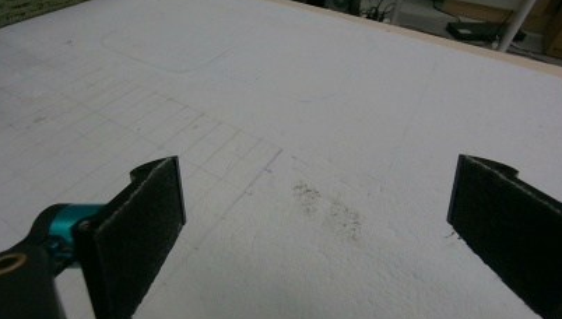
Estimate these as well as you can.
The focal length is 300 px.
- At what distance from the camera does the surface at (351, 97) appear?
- I'd estimate 10.9 inches.
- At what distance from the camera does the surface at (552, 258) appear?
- I'd estimate 2.5 inches.
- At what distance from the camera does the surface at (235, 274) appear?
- I'd estimate 6.3 inches.
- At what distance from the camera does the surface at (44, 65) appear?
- I'd estimate 12.0 inches.
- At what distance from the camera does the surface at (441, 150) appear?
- I'd estimate 9.1 inches.
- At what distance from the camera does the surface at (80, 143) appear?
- I'd estimate 8.9 inches.
